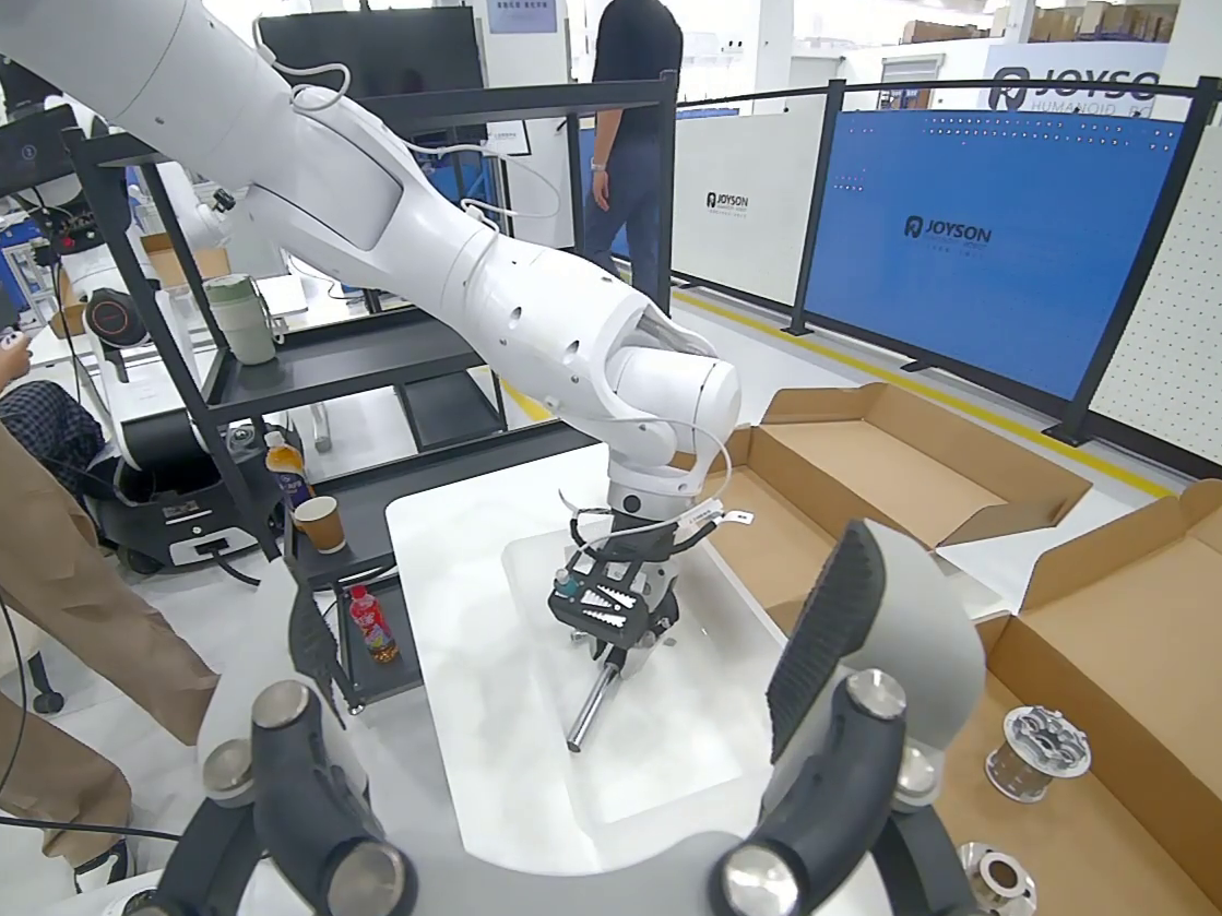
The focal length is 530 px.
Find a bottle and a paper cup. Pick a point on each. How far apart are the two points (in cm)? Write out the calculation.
Bottle: pixel (367, 617), depth ≈ 117.2 cm
Paper cup: pixel (319, 516), depth ≈ 107.5 cm
Difference in the image plane ≈ 23.6 cm
Depth difference = 117.2 - 107.5 = 9.7 cm
Total distance = √(difference in the image plane² + depth difference²) = √(23.6² + 9.7²) = 25.5 cm
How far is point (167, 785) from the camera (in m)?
1.088
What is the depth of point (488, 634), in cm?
52.9
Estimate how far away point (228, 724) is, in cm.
7.9
